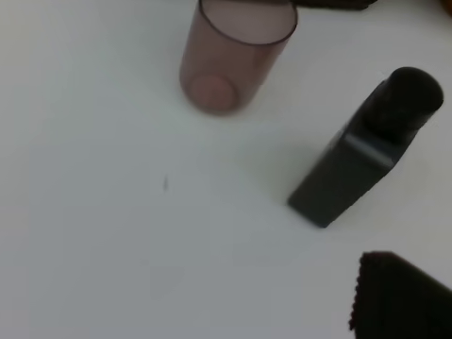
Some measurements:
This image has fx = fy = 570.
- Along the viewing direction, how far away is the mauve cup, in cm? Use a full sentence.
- The mauve cup is at a depth of 38.5cm.
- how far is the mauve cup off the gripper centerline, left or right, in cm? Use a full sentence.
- With respect to the gripper tips, the lateral displacement of the mauve cup is 5.9cm right.
